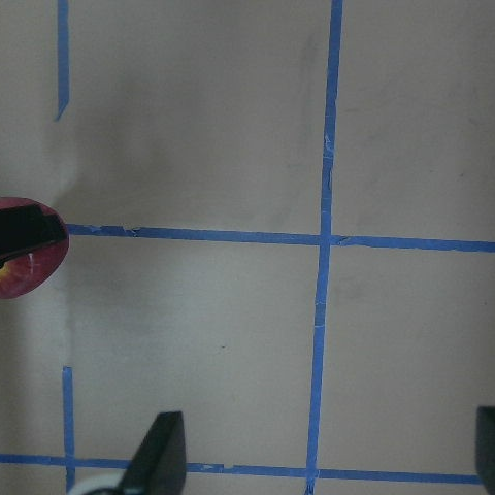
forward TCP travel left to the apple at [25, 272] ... 7.8 inches.
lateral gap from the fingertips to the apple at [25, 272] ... 8.3 inches to the left.
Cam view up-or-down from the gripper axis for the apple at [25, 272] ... Up.
